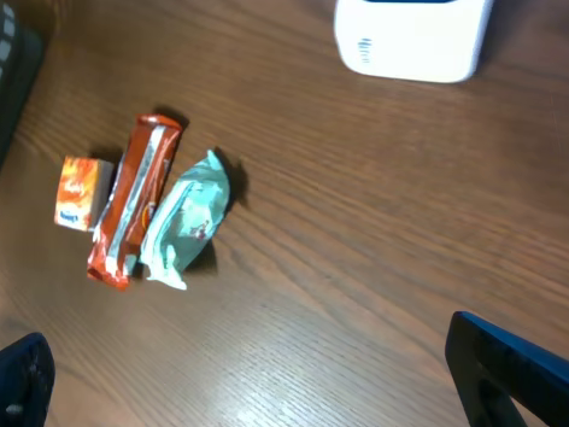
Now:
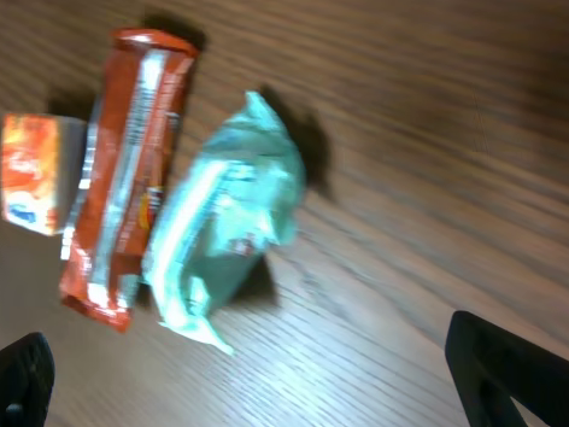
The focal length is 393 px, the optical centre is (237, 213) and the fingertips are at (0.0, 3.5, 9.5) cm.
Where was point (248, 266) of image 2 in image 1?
[201, 245]
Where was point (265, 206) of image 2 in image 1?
[208, 205]
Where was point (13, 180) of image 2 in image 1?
[65, 196]
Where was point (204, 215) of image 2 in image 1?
[177, 210]
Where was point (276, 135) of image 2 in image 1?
[219, 172]
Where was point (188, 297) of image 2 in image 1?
[165, 257]
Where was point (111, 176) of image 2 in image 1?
[128, 193]
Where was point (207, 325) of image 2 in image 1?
[174, 271]
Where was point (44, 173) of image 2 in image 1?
[85, 191]
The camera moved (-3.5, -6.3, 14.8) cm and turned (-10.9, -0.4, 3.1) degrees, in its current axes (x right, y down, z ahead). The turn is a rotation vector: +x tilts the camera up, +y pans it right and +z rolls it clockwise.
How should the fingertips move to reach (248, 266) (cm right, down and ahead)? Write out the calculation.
In image 1: (201, 245)
Lens distortion: small
Corrected for the turn = (201, 245) rotated by (10.9, 0.4, -3.1) degrees = (203, 172)
Disparity in y = 172 − 266 = -94 px
Pixels from centre = 172 − 213 = -41 px
Depth = (focal length × move down − pixels from centre × move ahead) ÷ disparity = (393 × (-6.3) − (-41) × 14.8) ÷ (-94) = (-2475.9 − (-606.8)) ÷ (-94) = -1869.1 ÷ (-94) = 19.9 cm
Right of the camera = (x − centre x) × depth ÷ focal length = (248 − 237) × 19.9 ÷ 393 = 0.6 cm
Down from the camera = (y − centre y) × depth ÷ focal length = (266 − 213) × 19.9 ÷ 393 = 2.7 cm
From the fingertips = (right, down, depth) − fingertips = (0.6, 2.7, 19.9) − (0.0, 3.5, 9.5) = (0.6, -0.8, 10.4) cm
Between the fingers? no
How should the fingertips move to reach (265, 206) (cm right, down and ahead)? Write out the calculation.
In image 1: (208, 205)
Lens distortion: small
Corrected for the turn = (208, 205) rotated by (10.9, 0.4, -3.1) degrees = (208, 131)
Disparity in y = 131 − 206 = -75 px
Pixels from centre = 131 − 213 = -82 px
Depth = (focal length × move down − pixels from centre × move ahead) ÷ disparity = (393 × (-6.3) − (-82) × 14.8) ÷ (-75) = (-2475.9 − (-1213.6)) ÷ (-75) = -1262.3 ÷ (-75) = 16.8 cm
Right of the camera = (x − centre x) × depth ÷ focal length = (265 − 237) × 16.8 ÷ 393 = 1.2 cm
Down from the camera = (y − centre y) × depth ÷ focal length = (206 − 213) × 16.8 ÷ 393 = -0.3 cm
From the fingertips = (right, down, depth) − fingertips = (1.2, -0.3, 16.8) − (0.0, 3.5, 9.5) = (1.2, -3.8, 7.3) cm
Between the fingers? no
